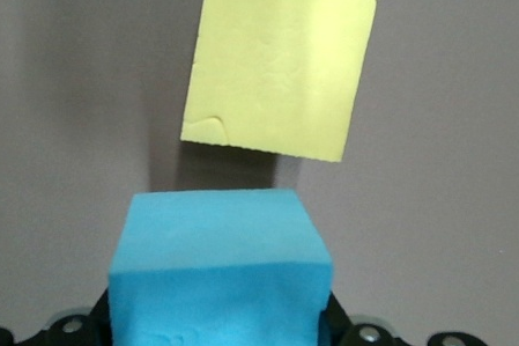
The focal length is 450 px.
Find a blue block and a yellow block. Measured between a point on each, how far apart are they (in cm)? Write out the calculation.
Blue block: at (217, 295), depth ≈ 11.6 cm
Yellow block: at (279, 57), depth ≈ 15.6 cm
Difference in the image plane ≈ 7.1 cm
Depth difference = 15.6 − 11.6 = 4.0 cm
Distance = √(difference in the image plane² + depth difference²) = √(7.1² + 4.0²) = 8.1 cm
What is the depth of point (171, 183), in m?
0.224
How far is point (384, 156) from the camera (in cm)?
22.9
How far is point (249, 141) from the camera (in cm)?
16.1
